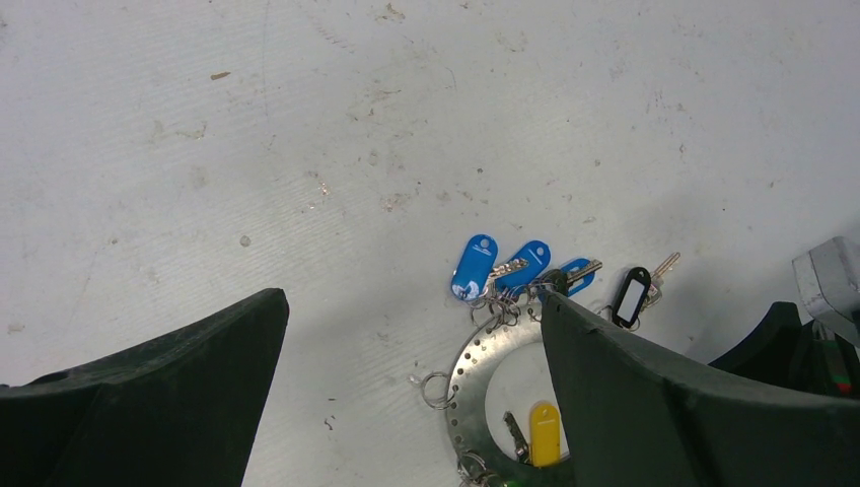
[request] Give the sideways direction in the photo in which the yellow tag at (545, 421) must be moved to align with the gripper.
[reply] left
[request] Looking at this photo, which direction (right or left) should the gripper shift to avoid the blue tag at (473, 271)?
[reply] left
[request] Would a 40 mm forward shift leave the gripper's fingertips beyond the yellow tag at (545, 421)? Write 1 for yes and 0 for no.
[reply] 1
